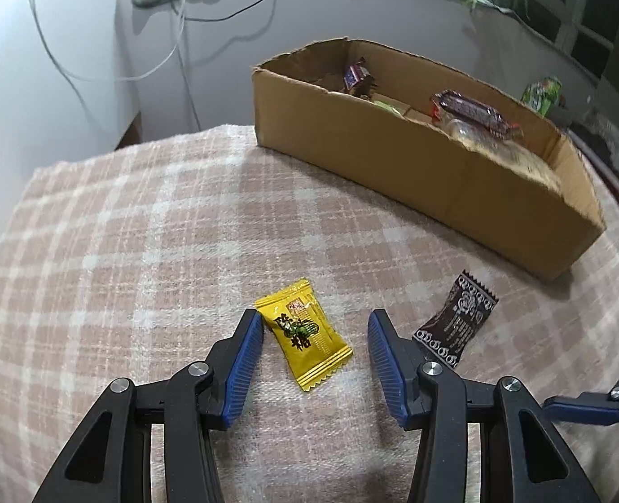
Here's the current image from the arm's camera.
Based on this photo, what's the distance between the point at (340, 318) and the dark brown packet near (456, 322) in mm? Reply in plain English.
The segment joining the point at (340, 318) and the dark brown packet near (456, 322) has a length of 59 mm.
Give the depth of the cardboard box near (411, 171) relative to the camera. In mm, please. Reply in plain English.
The cardboard box near (411, 171) sits 148 mm from the camera.
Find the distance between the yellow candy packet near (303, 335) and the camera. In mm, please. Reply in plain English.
In camera coordinates, the yellow candy packet near (303, 335) has a depth of 119 mm.
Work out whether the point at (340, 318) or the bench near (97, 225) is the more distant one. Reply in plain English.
Between the bench near (97, 225) and the point at (340, 318), the one that lies farther from the camera is the bench near (97, 225).
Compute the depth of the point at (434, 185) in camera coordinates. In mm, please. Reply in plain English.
The point at (434, 185) sits 146 mm from the camera.
